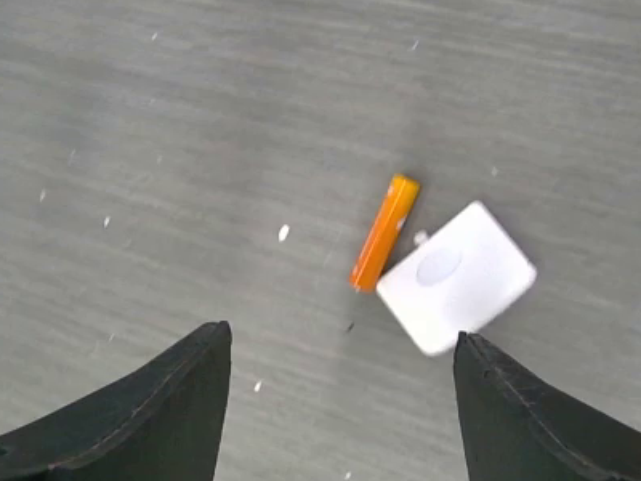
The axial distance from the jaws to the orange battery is 8 cm.
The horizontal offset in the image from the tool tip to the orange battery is 2 cm right.
